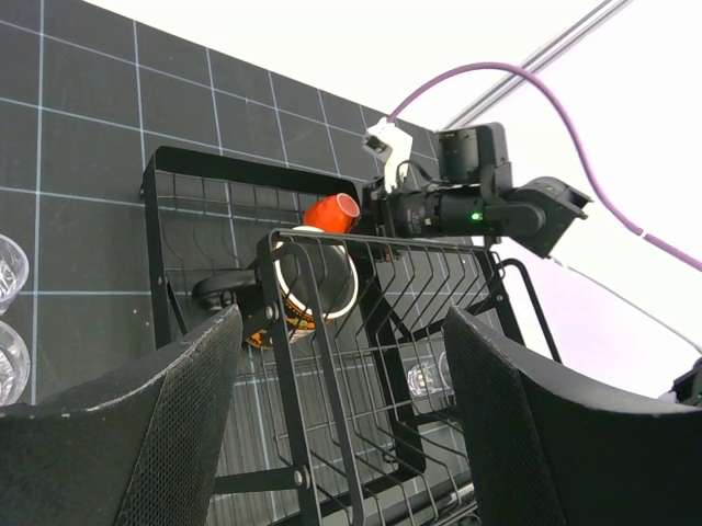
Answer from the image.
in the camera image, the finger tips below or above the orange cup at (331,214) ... below
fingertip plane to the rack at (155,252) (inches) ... 8.2
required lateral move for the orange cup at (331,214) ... left
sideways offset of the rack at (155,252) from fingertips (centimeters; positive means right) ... -19.5
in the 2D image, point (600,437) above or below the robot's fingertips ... below
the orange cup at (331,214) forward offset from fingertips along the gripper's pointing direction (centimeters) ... 31.4
